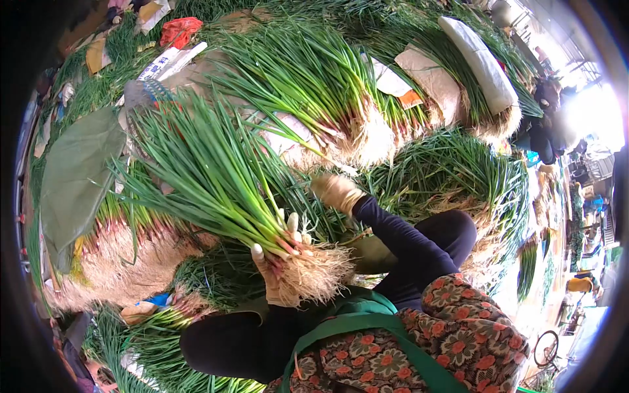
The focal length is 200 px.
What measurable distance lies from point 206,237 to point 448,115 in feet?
3.515

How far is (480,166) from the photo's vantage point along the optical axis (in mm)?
674

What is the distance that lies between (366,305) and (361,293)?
0.058 metres

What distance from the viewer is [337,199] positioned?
0.438 m

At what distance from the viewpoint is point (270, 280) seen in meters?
0.367

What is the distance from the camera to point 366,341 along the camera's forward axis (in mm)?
228

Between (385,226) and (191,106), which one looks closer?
(385,226)

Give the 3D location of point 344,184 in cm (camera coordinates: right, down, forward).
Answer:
(5.2, -2.9, 45.6)

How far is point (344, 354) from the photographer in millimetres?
222

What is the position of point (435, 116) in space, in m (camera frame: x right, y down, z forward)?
(0.514, -0.365, 0.753)

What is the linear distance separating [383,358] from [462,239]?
310mm

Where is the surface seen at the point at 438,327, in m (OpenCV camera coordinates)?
(0.131, 0.146, 0.162)

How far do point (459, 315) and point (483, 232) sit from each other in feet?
1.535

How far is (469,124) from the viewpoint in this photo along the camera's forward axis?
0.789 metres

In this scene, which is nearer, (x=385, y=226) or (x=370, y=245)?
(x=385, y=226)

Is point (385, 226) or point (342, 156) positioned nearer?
point (385, 226)

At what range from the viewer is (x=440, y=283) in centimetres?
24.3

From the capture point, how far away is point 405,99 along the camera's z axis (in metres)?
0.735

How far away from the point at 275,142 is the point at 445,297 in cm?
51.5

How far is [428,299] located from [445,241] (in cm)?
16.4

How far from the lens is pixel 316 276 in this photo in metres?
0.314
